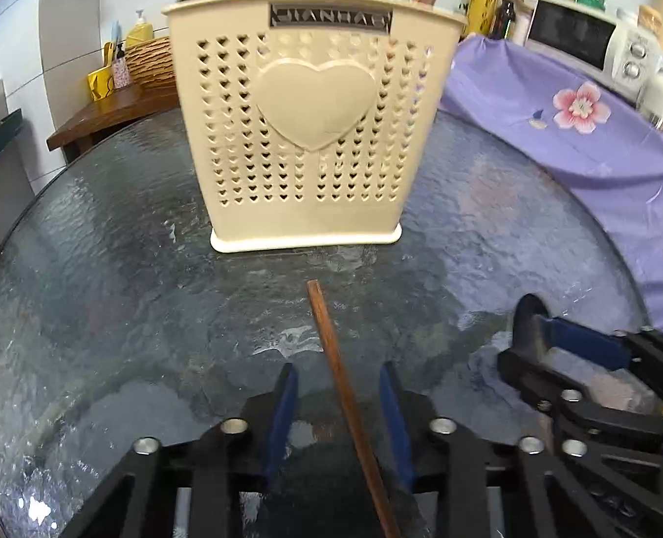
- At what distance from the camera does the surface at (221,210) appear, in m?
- The camera is 0.173 m from the surface at (221,210).
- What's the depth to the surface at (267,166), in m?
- It's about 0.159 m away.
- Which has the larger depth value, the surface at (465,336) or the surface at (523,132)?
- I'd go with the surface at (523,132).
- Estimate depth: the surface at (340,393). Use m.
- 0.138 m or so.
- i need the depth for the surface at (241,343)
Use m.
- The depth is 0.152 m.
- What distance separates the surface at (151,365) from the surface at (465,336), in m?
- About 0.182 m apart.
